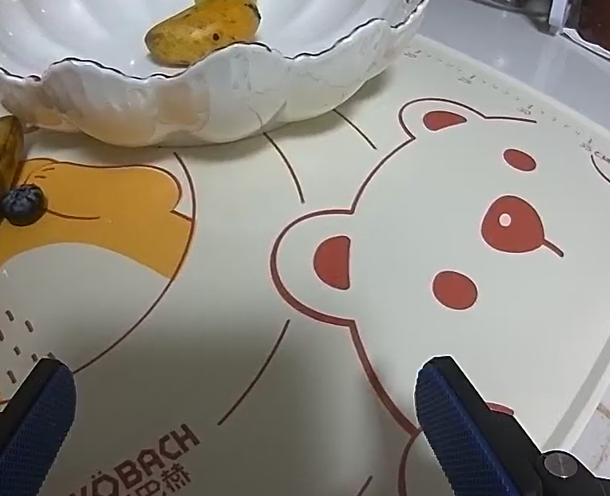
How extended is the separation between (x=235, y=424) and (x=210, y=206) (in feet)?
0.342

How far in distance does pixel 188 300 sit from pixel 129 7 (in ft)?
0.929

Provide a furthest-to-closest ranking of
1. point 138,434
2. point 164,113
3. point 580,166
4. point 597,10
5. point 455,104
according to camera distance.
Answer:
point 597,10, point 455,104, point 580,166, point 164,113, point 138,434

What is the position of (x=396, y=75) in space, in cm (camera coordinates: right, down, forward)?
(6.5, -11.7, 32.0)

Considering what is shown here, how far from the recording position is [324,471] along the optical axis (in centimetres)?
13.9

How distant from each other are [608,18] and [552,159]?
0.868 feet

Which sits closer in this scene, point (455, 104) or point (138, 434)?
point (138, 434)

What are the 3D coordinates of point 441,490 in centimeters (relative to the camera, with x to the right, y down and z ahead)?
(4.4, 7.4, 13.6)

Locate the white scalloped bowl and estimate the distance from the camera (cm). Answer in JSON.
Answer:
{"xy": [110, 113], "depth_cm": 18.3}

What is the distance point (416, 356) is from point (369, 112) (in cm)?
16.3

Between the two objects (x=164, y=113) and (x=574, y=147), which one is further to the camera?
(x=574, y=147)

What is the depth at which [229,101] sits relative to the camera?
19.1 cm

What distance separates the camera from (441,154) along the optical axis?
0.257m

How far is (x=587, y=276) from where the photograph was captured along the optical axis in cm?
20.0

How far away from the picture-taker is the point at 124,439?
0.141 m

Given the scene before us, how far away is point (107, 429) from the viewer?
0.466ft

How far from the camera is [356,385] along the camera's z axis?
16.1 centimetres

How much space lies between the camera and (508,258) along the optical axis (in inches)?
8.10
